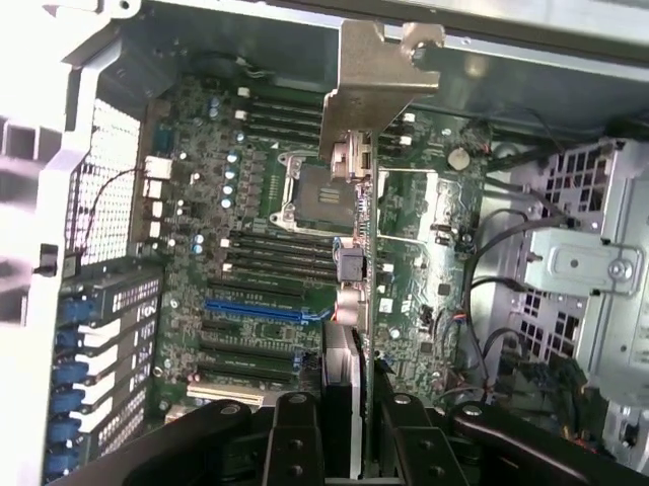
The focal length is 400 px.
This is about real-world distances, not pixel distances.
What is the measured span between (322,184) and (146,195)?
0.15 m

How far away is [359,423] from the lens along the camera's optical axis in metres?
0.12

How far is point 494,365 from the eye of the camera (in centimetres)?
37.6

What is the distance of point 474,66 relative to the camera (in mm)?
242

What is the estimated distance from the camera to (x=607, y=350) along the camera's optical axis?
1.001 ft

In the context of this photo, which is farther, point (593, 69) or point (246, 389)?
point (246, 389)

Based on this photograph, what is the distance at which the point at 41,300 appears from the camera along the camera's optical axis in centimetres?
22.1

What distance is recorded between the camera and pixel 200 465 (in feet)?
0.29

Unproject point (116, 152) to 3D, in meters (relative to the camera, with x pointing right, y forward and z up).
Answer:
(-0.153, 0.292, 0.070)

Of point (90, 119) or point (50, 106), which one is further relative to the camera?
point (50, 106)

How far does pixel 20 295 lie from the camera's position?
363 millimetres

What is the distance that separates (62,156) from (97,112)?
0.163ft

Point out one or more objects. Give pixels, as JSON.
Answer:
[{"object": "thin gpu", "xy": [349, 267]}]

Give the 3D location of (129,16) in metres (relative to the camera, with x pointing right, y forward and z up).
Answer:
(-0.106, 0.215, 0.126)

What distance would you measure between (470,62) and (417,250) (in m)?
0.18

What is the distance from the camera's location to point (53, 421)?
25.6 centimetres

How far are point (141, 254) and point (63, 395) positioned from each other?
131mm

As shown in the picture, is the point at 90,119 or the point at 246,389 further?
the point at 246,389
